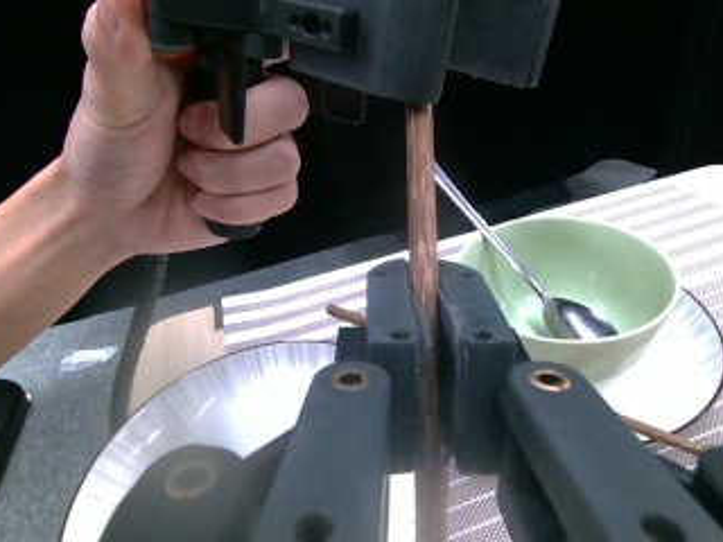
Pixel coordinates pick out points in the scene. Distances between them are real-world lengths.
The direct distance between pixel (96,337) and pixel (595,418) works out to 66.7 inches.
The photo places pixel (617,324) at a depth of 11.8 inches.
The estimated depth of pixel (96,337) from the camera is 59.9 inches.
